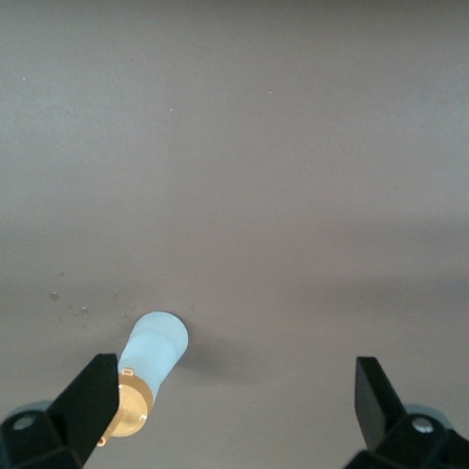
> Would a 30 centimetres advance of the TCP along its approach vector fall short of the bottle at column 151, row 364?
No
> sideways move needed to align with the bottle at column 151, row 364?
It comes to 10.4 centimetres left.
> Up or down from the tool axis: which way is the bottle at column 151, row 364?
You'd move down.
